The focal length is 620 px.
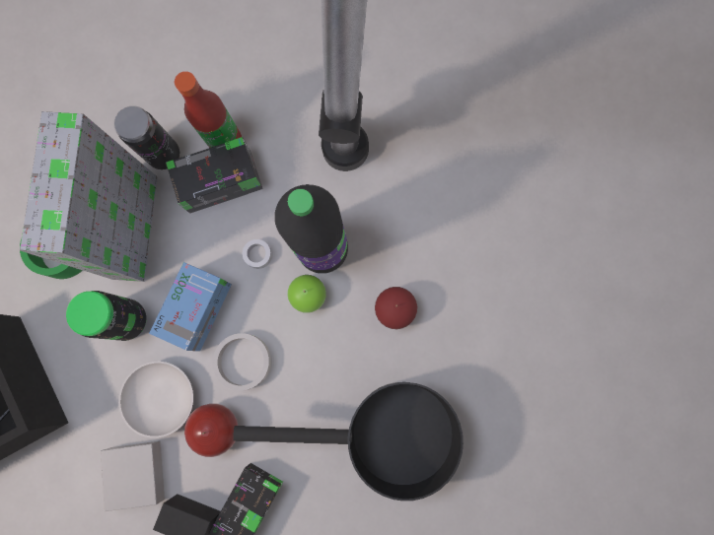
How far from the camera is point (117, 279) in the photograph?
104.6 centimetres

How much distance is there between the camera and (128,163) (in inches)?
37.79

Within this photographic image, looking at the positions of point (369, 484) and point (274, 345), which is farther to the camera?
point (274, 345)

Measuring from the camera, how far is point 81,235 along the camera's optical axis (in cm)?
82.6

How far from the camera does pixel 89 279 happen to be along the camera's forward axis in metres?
1.060

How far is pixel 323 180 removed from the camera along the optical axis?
3.521 feet

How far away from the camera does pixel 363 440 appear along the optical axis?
1.000 metres

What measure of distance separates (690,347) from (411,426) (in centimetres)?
47.6

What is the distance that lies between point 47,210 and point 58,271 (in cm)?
25.5

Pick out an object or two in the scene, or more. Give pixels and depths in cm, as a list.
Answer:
- bowl (156, 399): 102.1 cm
- box (190, 308): 96.9 cm
- jar (106, 316): 90.3 cm

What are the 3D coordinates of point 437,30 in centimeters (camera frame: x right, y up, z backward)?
(14.4, 42.7, -110.9)

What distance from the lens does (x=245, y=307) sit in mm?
1044

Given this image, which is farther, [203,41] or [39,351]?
[203,41]

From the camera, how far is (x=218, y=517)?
3.108ft

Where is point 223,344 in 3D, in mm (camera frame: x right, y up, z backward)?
(-218, -126, -1011)

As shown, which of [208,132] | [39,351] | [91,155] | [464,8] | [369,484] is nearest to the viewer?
[91,155]

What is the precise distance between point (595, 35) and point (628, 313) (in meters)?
0.497

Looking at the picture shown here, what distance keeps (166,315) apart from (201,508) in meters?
0.308
